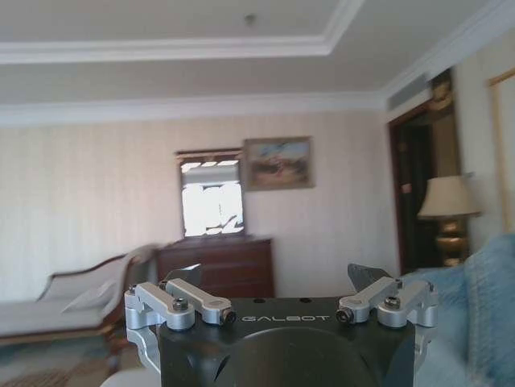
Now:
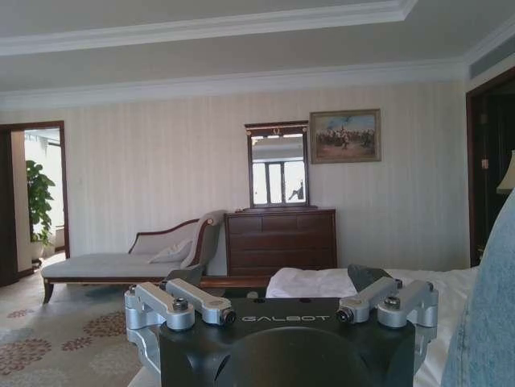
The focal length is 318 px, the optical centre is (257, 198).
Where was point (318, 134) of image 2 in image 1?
[252, 161]
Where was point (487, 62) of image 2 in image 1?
[402, 96]
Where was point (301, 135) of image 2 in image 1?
[235, 163]
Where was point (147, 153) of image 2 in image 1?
[63, 183]
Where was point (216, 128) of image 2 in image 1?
[144, 156]
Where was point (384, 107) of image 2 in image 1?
[315, 135]
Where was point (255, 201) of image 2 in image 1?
[187, 234]
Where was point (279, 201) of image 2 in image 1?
[213, 232]
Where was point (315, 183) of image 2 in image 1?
[250, 211]
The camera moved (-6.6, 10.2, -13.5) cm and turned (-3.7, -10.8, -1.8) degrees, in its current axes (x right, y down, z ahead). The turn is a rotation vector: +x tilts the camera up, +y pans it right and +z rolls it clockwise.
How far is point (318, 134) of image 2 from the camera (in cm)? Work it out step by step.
Same point in image 1: (252, 161)
Lens distortion: small
Corrected for the turn = (252, 161) rotated by (3.7, 10.8, 1.8) degrees = (314, 140)
Shift in y = 140 - 134 = 6 px, too small to triangulate
Estimated depth ~ 362.1 cm
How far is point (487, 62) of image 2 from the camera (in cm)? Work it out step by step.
Same point in image 1: (402, 96)
Lens distortion: small
Corrected for the turn = (402, 96) rotated by (3.7, 10.8, 1.8) degrees = (491, 65)
Shift in x = 491 - 487 = 4 px, too small to triangulate
Estimated depth ~ 308.6 cm
